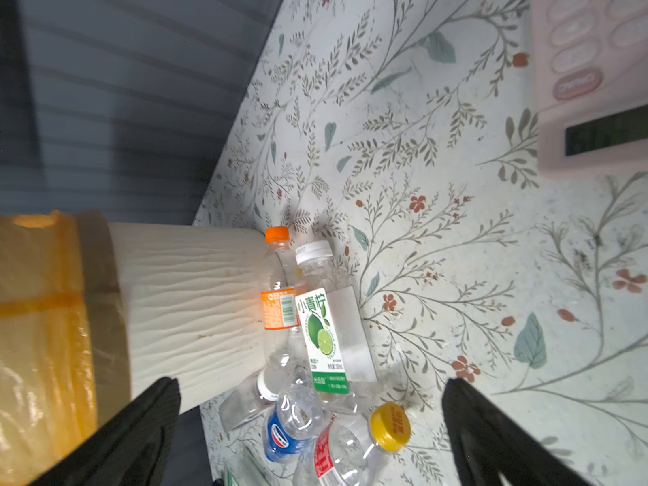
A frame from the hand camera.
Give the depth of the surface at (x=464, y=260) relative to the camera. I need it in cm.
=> I'd estimate 21.2 cm.
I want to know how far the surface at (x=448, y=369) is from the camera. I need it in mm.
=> Somewhere near 225 mm.
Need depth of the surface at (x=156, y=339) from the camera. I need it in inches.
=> That's 10.3 in.
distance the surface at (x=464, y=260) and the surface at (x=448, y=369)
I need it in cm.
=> About 8.3 cm, straight-line.
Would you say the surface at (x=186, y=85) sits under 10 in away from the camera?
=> Nope
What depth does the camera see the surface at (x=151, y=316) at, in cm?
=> Roughly 26.2 cm.
